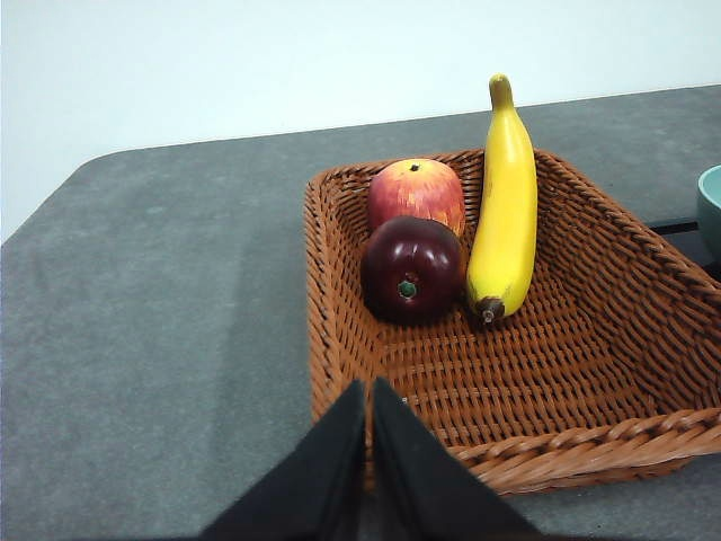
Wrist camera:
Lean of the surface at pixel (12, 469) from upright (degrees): 90
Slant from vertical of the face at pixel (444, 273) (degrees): 28
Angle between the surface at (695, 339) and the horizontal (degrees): 68
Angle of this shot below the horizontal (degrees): 33
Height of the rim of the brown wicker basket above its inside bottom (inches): 2.1
